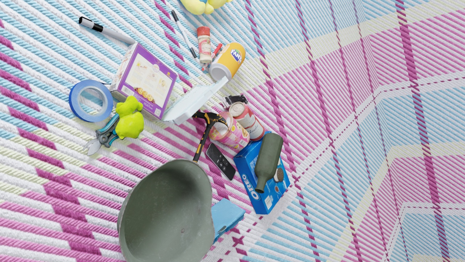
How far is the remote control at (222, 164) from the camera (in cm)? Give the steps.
Edge pixels: (208, 147), (233, 176)
Physical size parallel to the image plane ≈ 12.4 cm
Size in the image = √((233 - 208)² + (176 - 147)²) = 38 px
Focal length ≈ 330 px
Depth = focal length × physical size / size in the image = 330 × 12.4 / 38 = 107.7 cm
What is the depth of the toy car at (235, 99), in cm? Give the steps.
Edge pixels: (221, 103), (246, 97)
Physical size parallel to the image plane ≈ 8.5 cm
Size in the image = √((246 - 221)² + (103 - 97)²) = 26 px
Depth = focal length × physical size / size in the image = 330 × 8.5 / 26 = 107.9 cm
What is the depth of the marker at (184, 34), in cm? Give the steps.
Edge pixels: (171, 10), (196, 58)
Physical size parallel to the image plane ≈ 16.0 cm
Size in the image = √((196 - 171)² + (58 - 10)²) = 54 px
Depth = focal length × physical size / size in the image = 330 × 16.0 / 54 = 97.8 cm
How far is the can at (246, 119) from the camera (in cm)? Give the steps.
Edge pixels: (233, 103), (261, 138)
Physical size parallel to the image plane ≈ 15.1 cm
Size in the image = √((261 - 233)² + (138 - 103)²) = 45 px
Depth = focal length × physical size / size in the image = 330 × 15.1 / 45 = 110.7 cm
